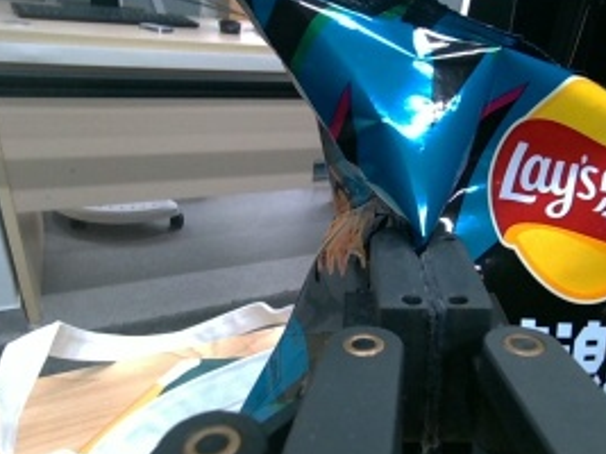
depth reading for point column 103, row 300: 149.2 centimetres
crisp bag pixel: column 493, row 137
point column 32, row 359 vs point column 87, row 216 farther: point column 87, row 216
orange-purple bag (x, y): not in view
